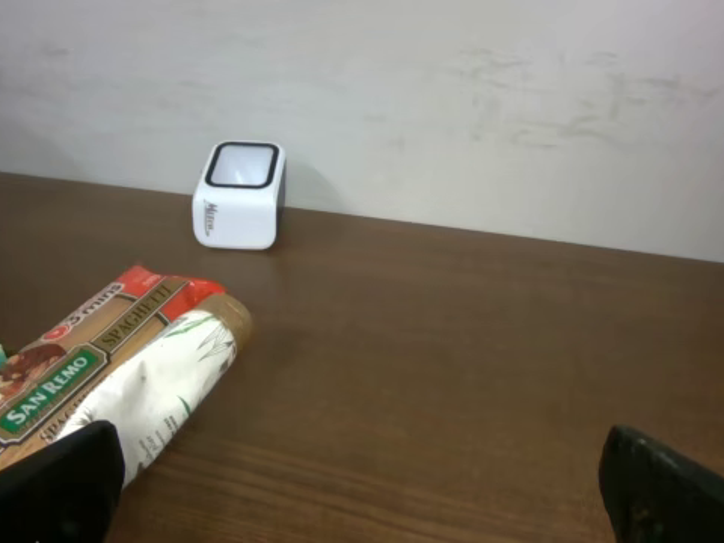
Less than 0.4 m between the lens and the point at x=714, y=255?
no

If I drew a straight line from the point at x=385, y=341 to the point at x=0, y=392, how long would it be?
~0.264 m

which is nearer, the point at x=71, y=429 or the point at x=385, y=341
the point at x=71, y=429

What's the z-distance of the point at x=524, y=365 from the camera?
~0.393 m

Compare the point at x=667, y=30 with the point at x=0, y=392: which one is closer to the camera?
the point at x=0, y=392

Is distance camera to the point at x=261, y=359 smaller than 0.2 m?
no

